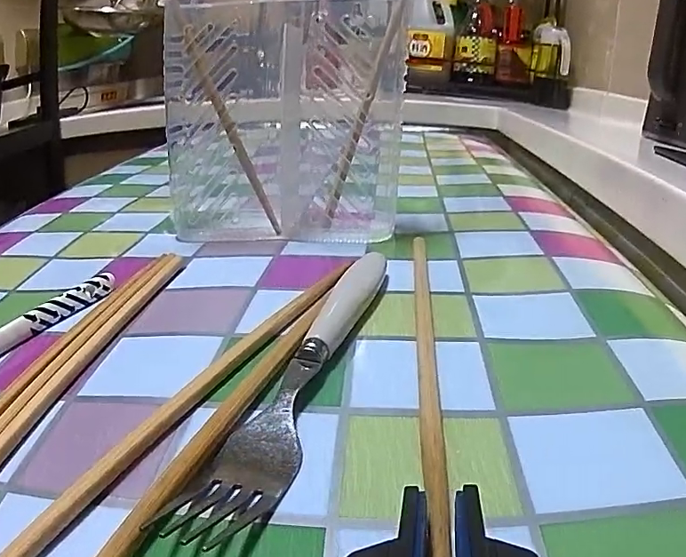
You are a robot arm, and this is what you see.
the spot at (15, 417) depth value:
16.2 cm
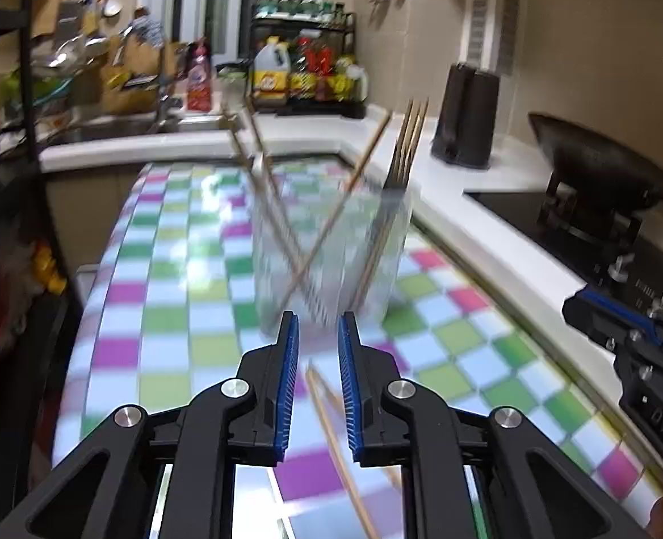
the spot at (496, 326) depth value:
38.0 cm
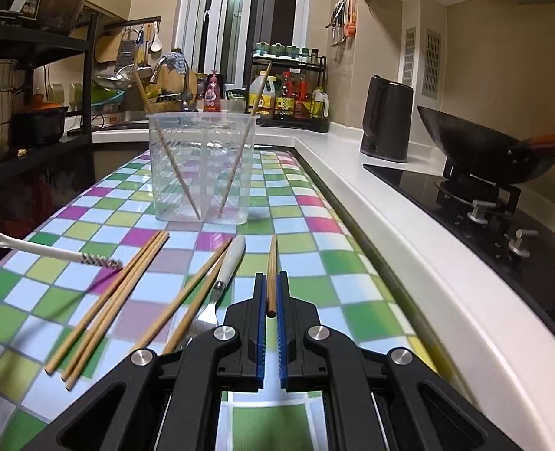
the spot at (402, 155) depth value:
74.6 cm
